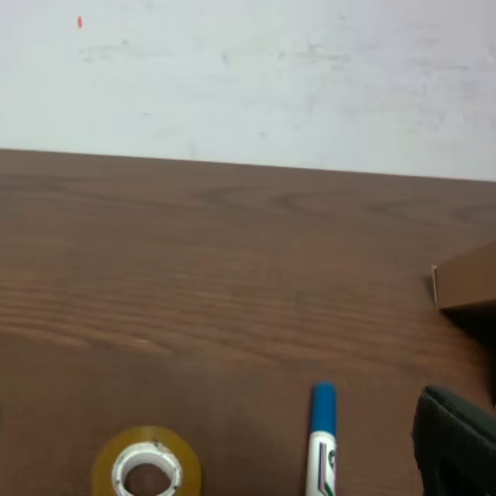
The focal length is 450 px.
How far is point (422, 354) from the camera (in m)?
0.325
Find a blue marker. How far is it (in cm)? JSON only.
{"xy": [323, 438], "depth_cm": 24.9}
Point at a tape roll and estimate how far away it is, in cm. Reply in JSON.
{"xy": [150, 445], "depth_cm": 23.9}
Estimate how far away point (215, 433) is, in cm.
26.7
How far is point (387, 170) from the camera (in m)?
0.577
